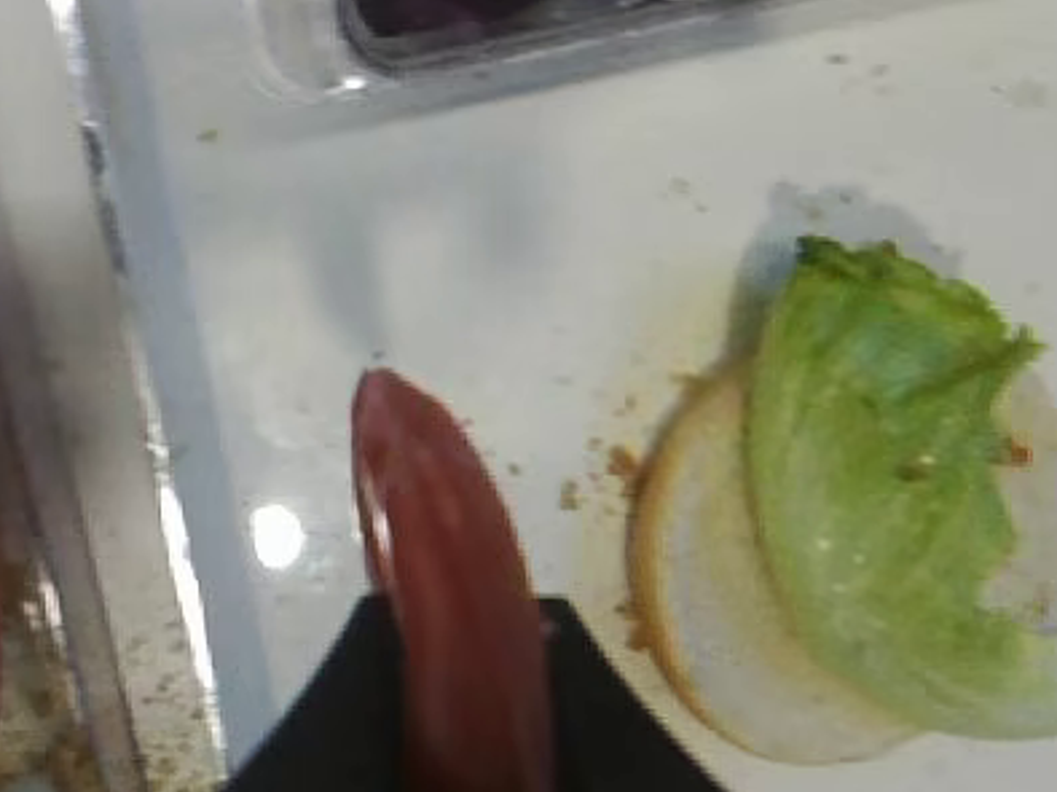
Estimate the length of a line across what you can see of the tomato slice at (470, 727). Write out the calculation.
True span ≈ 1.0 cm
Edge pixels: (403, 734), (550, 720)
Apparent span = sqrt((550 - 403)^2 + (734 - 720)^2) = 148 px
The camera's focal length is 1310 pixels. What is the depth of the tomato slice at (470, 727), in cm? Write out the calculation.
Distance from the camera = focal length * true span / apparent span = 1310 * 1.0 / 148 = 8.9 cm
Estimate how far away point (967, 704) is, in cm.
25.3
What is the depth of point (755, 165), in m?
0.25
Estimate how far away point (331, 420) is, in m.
0.24
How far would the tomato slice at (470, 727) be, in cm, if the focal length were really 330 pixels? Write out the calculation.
Distance from the camera = focal length * true span / apparent span = 330 * 1.0 / 148 = 2.2 cm
